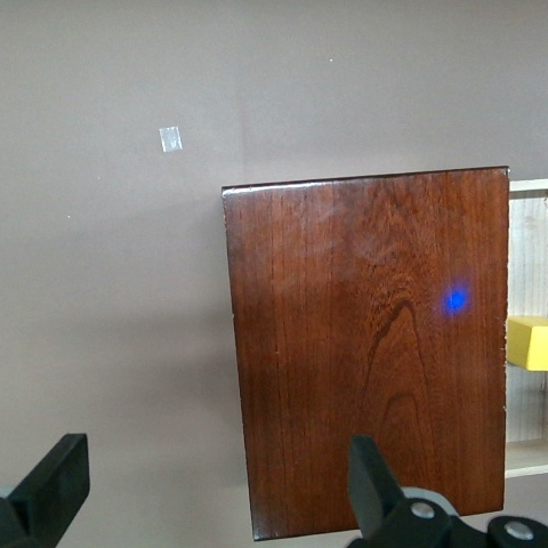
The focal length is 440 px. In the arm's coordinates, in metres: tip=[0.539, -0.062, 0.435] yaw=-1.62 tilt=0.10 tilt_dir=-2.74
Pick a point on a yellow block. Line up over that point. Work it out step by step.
Yellow block: at (539, 343)
Where the gripper would land: (225, 266)
Gap right in the image ≈ 0.326 m
Gap up in the image ≈ -0.063 m
Image right, in the arm's axes = (cos(yaw), sin(yaw)) = (cos(-1.62), sin(-1.62)) = (-0.049, -0.999)
Image up, in the arm's axes = (-sin(yaw), cos(yaw)) = (0.999, -0.049)
Move = gap right * image right + gap up * image up = 0.326 * (-0.049, -0.999) + (-0.063) * (0.999, -0.049) = (-0.079, -0.323) m
New position = tip + move = (0.539, -0.062) + (-0.079, -0.323) = (0.460, -0.385) m
Distance to move = sqrt((-0.079)^2 + (-0.323)^2) = 0.333 m
Lined up to begin with (within 0.02 m)? 0.333 >= 0.02, so no
